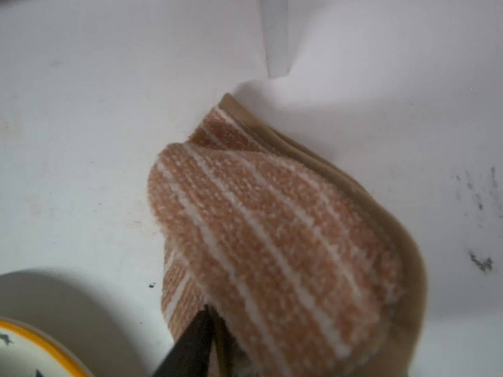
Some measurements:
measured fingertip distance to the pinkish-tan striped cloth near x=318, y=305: 1.2 in
